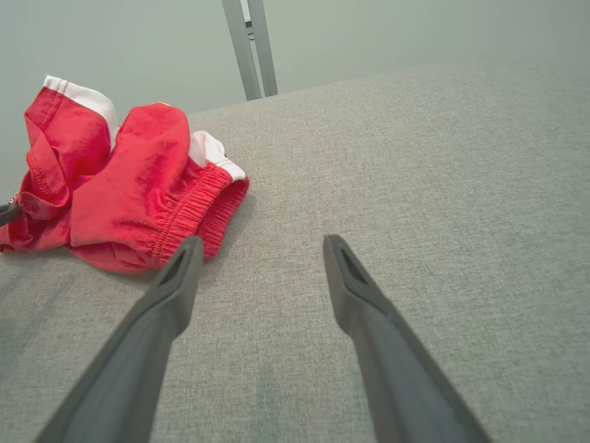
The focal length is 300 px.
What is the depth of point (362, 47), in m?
0.654
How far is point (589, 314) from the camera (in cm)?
14.3
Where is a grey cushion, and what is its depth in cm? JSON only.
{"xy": [466, 165], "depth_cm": 22.6}
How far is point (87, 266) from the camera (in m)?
0.234
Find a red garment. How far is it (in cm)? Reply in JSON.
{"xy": [117, 202], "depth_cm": 17.9}
